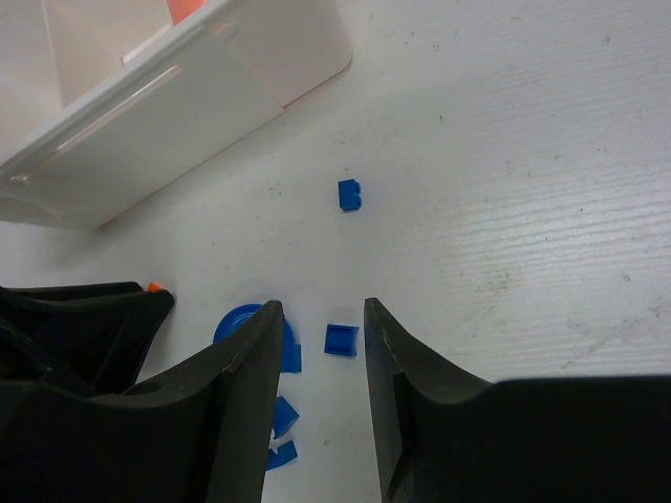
Which way to the white three-compartment plastic tray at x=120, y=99 from the tool tip, left or right? Reply in plain English. Left for the white three-compartment plastic tray.
How far is the white three-compartment plastic tray beyond where the jaws currently end, along the gripper axis in cm? Reply in plain English. About 10.8 cm along the axis.
